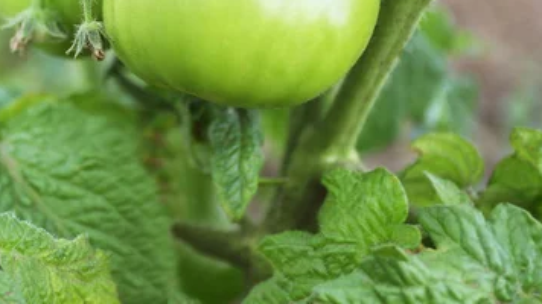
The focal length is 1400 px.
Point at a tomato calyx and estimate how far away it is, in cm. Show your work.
Position in the image: (34, 29)
Opposite edges: (11, 37), (58, 22)
Size in the image = sqrt((58 - 11)^2 + (37 - 22)^2) = 49 px
True size ≈ 1.5 cm
Distance = focal length * true size / size in the image = 1400 * 1.5 / 49 = 42.9 cm
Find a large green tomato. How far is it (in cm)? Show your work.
Position in the image: (241, 0)
Opposite edges: (104, 3), (378, 0)
Size in the image = sqrt((378 - 104)^2 + (3 - 0)^2) = 274 px
True size ≈ 7.5 cm
Distance = focal length * true size / size in the image = 1400 * 7.5 / 274 = 38.3 cm
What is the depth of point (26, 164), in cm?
47.2
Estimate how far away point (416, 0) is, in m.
0.417
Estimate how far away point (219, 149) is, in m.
0.449
